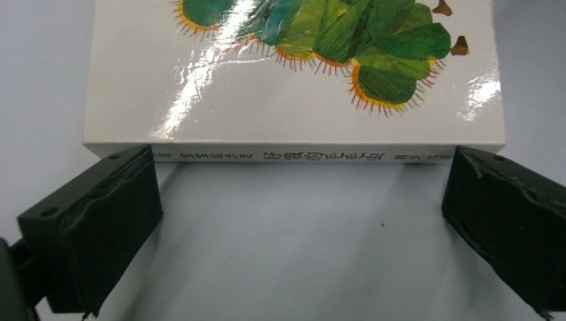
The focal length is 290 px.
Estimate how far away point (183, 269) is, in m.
0.086
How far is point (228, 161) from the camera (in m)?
0.097
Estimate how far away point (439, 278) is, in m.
0.086
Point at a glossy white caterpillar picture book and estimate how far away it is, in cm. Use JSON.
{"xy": [294, 80], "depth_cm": 9.0}
